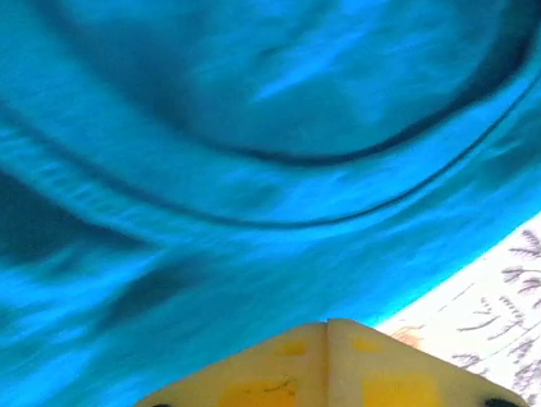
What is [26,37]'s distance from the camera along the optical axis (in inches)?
3.24

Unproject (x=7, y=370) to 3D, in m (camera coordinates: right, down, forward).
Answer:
(-0.049, 0.031, 0.101)

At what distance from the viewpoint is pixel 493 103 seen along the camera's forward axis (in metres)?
0.135

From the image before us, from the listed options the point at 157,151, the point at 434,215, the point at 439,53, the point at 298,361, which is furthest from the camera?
the point at 434,215

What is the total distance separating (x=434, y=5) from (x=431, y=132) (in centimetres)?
3.2

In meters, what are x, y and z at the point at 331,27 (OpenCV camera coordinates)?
(0.013, -0.039, 0.106)

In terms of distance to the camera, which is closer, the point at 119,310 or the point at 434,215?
the point at 119,310

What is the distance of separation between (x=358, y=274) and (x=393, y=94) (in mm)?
50

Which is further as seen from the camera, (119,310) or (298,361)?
(119,310)

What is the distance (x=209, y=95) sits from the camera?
0.101 metres

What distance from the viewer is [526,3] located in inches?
5.15

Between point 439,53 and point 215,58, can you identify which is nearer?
point 215,58

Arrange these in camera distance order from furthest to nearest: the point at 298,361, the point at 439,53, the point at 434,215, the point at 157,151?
the point at 434,215, the point at 439,53, the point at 157,151, the point at 298,361

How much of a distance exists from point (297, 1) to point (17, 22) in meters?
0.052

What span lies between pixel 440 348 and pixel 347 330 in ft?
0.423

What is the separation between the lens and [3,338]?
9.7 centimetres

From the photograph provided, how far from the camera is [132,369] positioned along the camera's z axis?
0.384 ft

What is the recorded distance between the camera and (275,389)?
0.243 feet

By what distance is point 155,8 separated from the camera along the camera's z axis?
0.091 m

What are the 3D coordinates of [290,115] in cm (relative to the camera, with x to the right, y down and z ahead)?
(0.5, -2.0, 11.1)

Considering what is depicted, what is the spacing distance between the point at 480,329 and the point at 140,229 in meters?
0.161

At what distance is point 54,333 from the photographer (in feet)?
0.337

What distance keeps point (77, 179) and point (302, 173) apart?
0.157 feet
